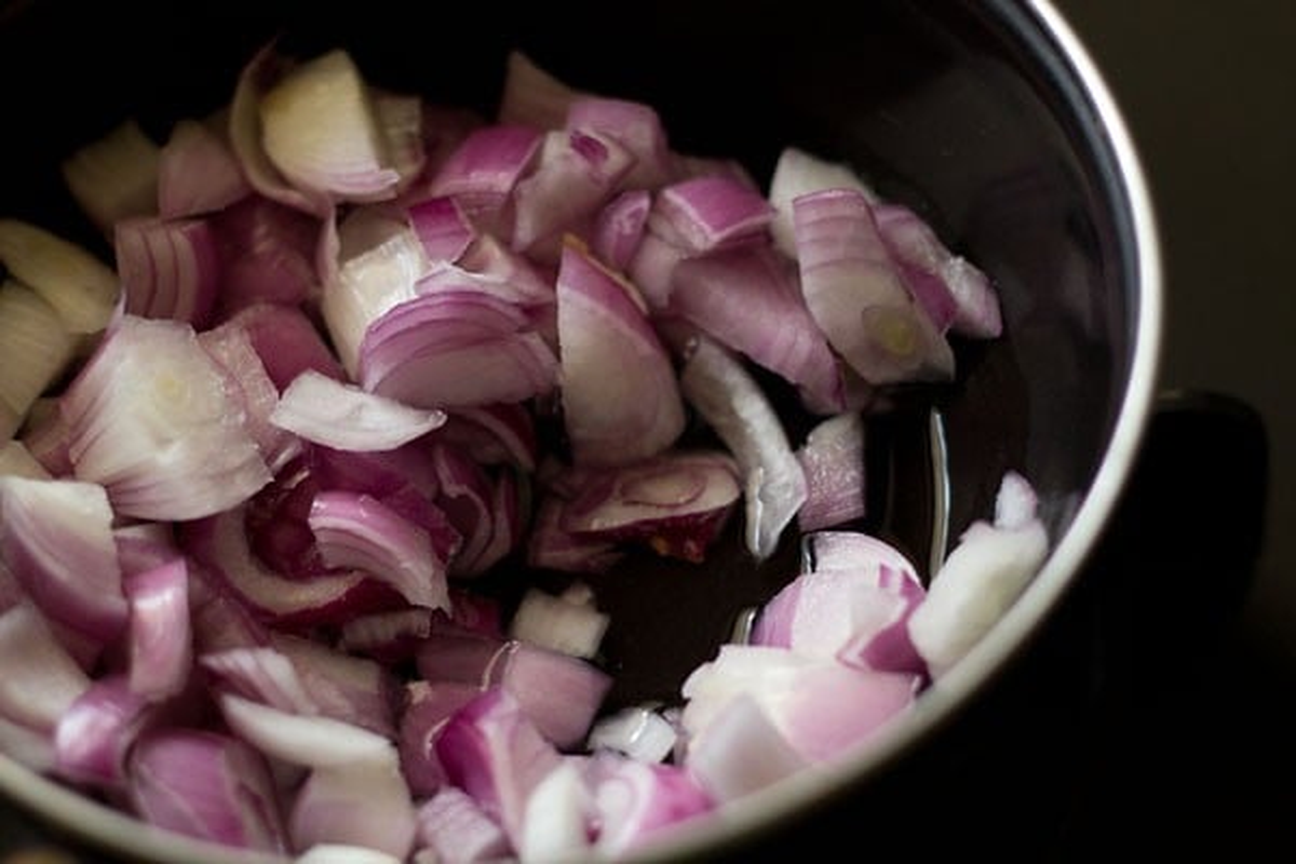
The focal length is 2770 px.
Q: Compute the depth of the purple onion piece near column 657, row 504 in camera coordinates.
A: Maybe 15.2 inches.
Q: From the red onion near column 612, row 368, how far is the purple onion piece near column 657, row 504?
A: Around 0.8 inches.
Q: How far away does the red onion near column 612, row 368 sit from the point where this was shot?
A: I'd say 15.2 inches.
